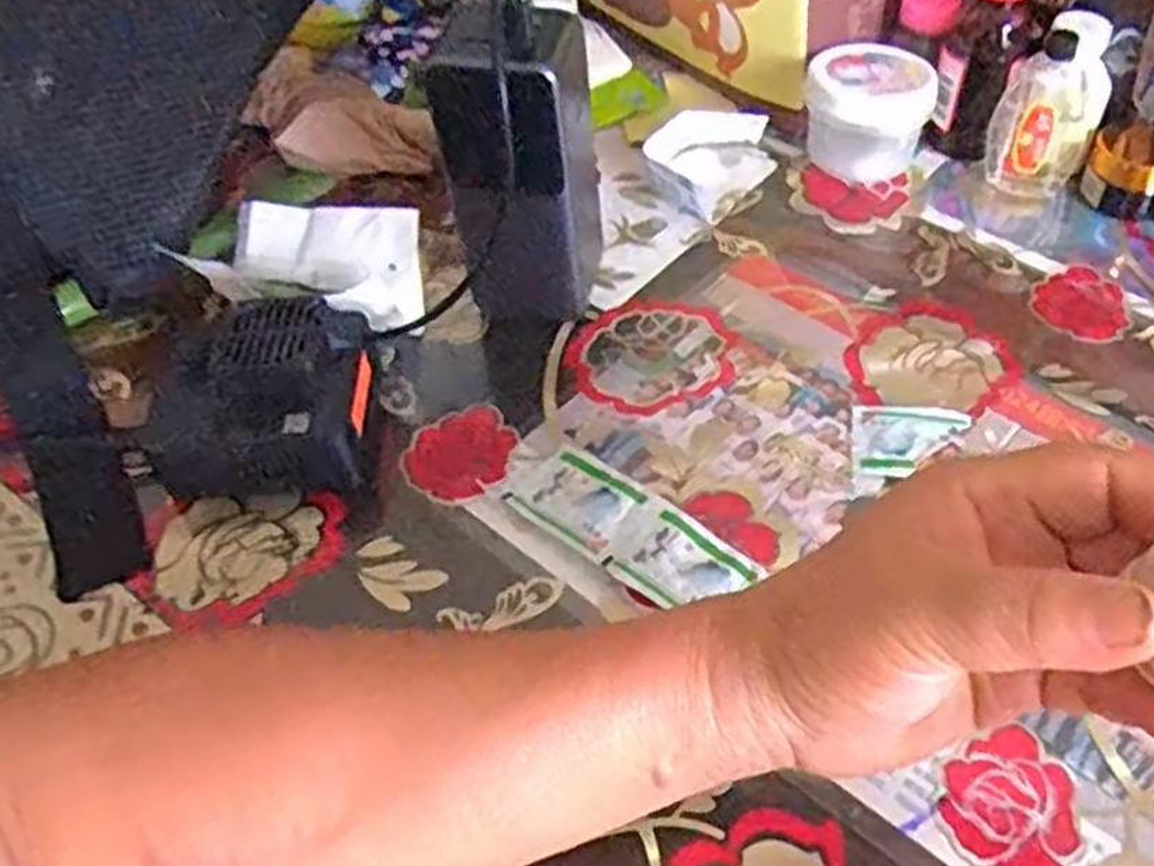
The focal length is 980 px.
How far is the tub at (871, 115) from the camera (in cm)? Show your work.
Opposite edges: (870, 42), (870, 187)
Real span ≈ 7.9 cm
Span in pixels = 187 - 42 = 145 px
Distance from the camera = focal length · real span / span in pixels = 980 · 7.9 / 145 = 53.4 cm
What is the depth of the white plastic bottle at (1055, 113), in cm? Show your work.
Opposite edges: (1094, 11), (1014, 194)
Real span ≈ 10.4 cm
Span in pixels = √((1094 - 1014)² + (194 - 11)²) = 200 px
Distance from the camera = focal length · real span / span in pixels = 980 · 10.4 / 200 = 51.0 cm
